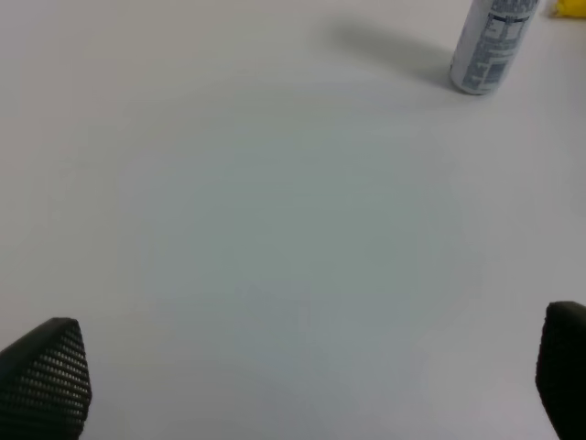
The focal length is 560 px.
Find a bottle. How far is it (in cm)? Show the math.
Location: (497, 23)
Endpoints: (462, 32), (517, 51)
Apparent span = sqrt((517 - 462)**2 + (51 - 32)**2) = 58 px
Actual span ~ 4.6 cm
Distance from the camera = focal length * actual span / apparent span = 560 * 4.6 / 58 = 44.4 cm
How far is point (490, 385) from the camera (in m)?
0.345
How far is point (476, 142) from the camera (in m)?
0.463
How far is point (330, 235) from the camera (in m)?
0.405
